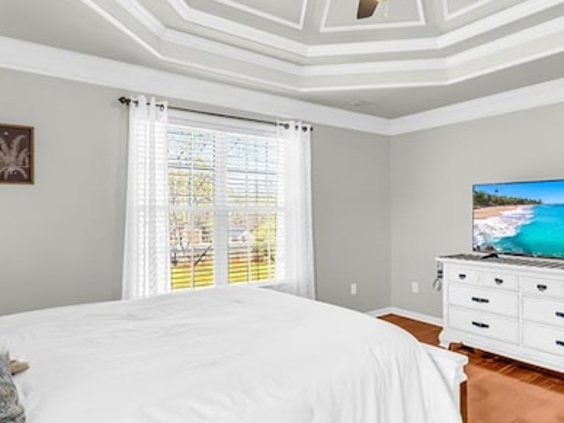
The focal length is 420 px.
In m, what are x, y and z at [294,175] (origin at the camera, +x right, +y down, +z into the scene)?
(0.13, -0.37, 4.17)

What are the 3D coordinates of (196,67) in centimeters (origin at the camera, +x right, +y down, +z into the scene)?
(-67, -115, 333)

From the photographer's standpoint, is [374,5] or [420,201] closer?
[374,5]

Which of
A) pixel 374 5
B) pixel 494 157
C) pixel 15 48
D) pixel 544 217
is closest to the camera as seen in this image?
pixel 374 5

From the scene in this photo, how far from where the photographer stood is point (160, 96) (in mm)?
3493

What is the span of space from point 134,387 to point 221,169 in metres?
2.71

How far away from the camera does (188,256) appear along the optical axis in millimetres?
3628

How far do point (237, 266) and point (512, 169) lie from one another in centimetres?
280

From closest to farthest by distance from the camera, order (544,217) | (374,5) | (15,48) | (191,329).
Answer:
(191,329), (374,5), (15,48), (544,217)

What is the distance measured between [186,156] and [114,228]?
0.85m

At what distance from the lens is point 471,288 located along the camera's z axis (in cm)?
369

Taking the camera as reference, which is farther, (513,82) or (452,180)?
(452,180)

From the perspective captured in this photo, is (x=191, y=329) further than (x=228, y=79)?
No

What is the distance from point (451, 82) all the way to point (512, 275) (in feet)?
5.74

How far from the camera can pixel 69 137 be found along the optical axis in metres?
3.12

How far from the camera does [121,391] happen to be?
4.08ft

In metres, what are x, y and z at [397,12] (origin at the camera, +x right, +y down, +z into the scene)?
(0.88, -1.50, 3.10)

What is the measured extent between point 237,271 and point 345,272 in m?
1.37

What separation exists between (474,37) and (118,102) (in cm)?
285

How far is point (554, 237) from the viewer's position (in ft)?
11.0

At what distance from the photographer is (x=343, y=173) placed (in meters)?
4.67

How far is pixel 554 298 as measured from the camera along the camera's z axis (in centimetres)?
313

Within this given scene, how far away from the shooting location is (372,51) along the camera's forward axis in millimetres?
3560
